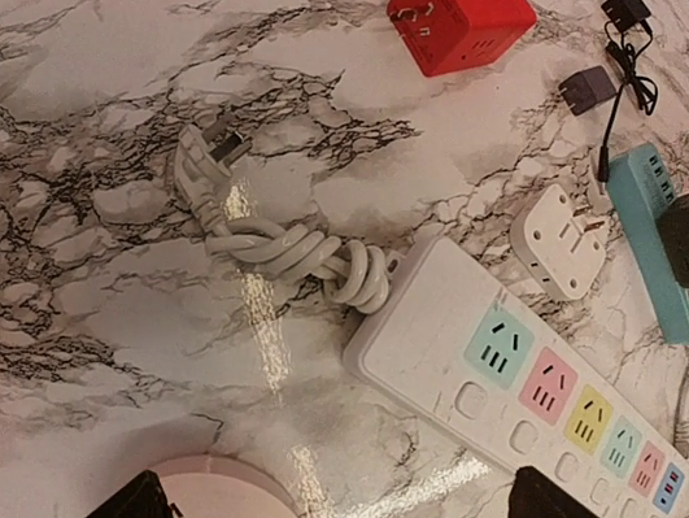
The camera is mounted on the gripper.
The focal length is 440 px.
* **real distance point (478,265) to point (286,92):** 0.139m
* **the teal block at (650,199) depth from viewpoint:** 0.265m
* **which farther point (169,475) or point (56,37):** Point (56,37)
